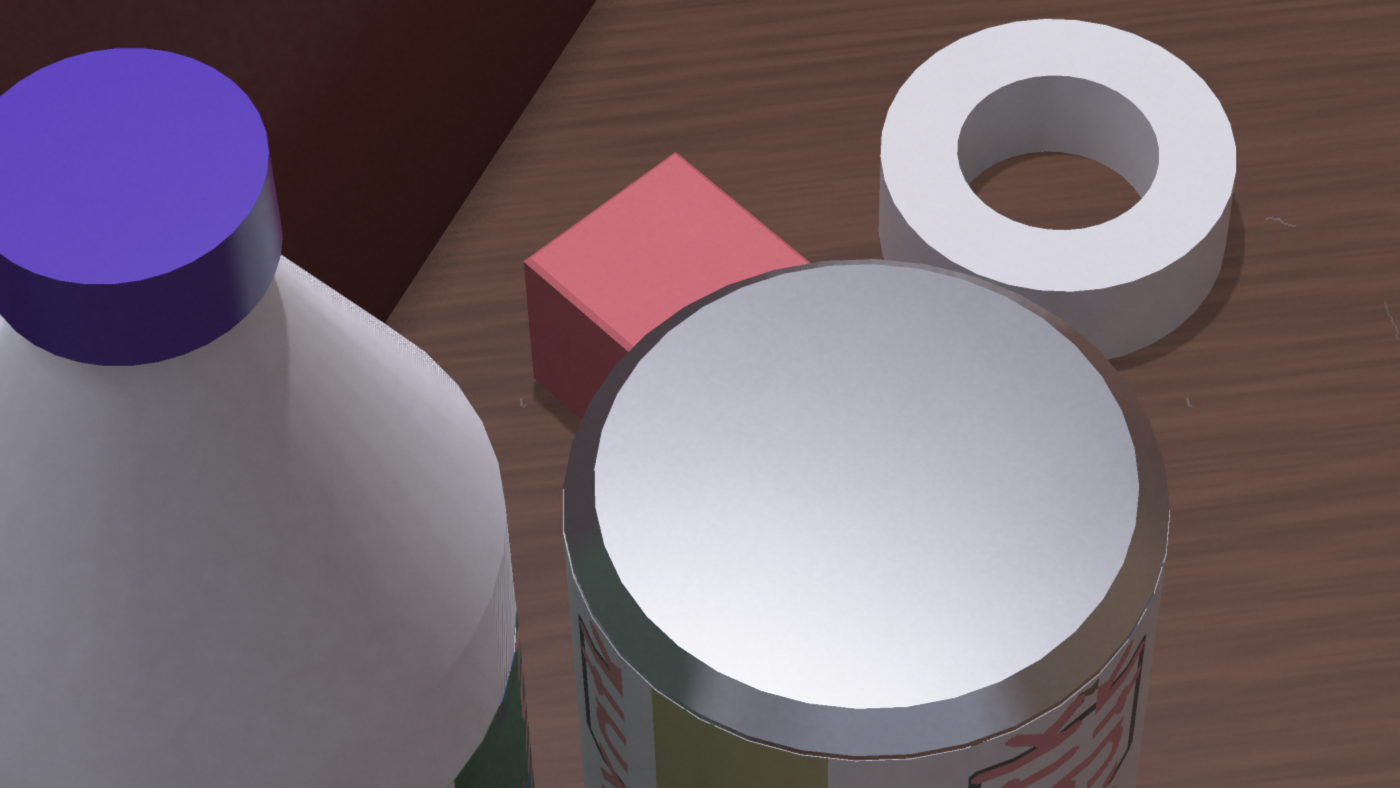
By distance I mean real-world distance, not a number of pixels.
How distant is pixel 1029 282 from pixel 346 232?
105mm

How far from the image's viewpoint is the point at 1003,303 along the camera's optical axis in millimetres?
499

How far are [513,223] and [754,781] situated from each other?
19.4 cm

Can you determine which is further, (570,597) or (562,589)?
(562,589)

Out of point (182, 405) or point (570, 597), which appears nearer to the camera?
point (182, 405)

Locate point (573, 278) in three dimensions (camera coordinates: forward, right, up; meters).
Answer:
(0.603, -0.019, 0.017)

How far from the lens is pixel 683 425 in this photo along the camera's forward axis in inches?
19.26

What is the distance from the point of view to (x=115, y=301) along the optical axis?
0.383m

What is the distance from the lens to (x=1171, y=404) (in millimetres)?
626

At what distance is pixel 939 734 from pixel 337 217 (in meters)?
0.175

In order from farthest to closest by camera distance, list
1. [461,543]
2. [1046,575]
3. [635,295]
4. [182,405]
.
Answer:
1. [635,295]
2. [1046,575]
3. [461,543]
4. [182,405]

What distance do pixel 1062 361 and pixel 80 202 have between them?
5.93 inches

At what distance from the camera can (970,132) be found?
2.107 ft

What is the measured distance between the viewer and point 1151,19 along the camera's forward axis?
674 mm

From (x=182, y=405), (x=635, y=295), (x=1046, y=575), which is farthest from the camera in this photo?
(x=635, y=295)

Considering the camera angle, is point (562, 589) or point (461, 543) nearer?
point (461, 543)

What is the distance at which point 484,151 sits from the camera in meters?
0.654

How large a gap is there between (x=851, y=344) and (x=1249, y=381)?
0.149 metres

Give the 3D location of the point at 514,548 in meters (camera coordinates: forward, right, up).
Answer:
(0.612, -0.028, -0.024)

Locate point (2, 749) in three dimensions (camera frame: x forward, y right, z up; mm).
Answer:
(422, -74, -38)

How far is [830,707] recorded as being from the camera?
0.465 meters

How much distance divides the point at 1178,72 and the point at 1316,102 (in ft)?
0.108

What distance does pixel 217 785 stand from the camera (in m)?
0.419
